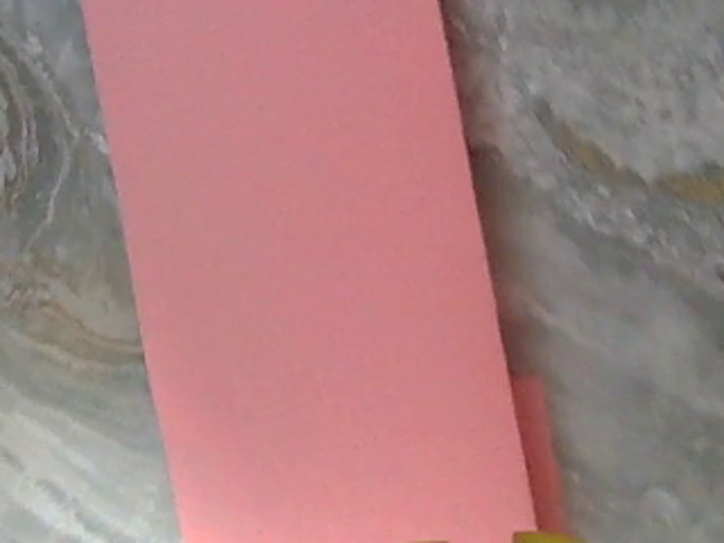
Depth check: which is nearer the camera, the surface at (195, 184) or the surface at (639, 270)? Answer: The surface at (639, 270)
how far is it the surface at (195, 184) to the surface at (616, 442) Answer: 9.8 centimetres
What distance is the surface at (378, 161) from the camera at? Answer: 14.7 centimetres
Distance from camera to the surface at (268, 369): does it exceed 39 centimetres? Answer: Nope
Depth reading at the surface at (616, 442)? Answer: 12.3 centimetres
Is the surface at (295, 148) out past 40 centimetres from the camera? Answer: Nope
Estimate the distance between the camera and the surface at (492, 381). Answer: 13.6 centimetres
